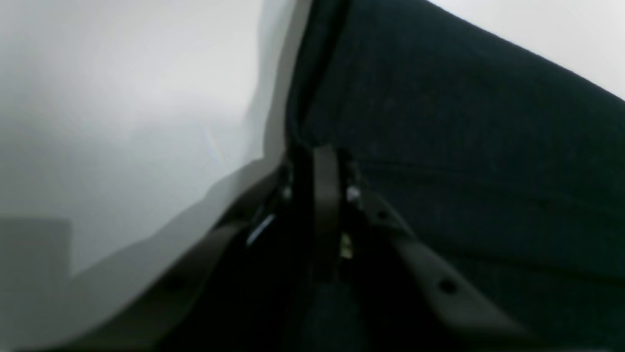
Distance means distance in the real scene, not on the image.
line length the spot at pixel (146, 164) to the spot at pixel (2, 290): 6.3 cm
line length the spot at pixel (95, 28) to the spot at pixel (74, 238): 7.8 cm
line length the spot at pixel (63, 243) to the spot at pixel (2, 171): 3.2 cm
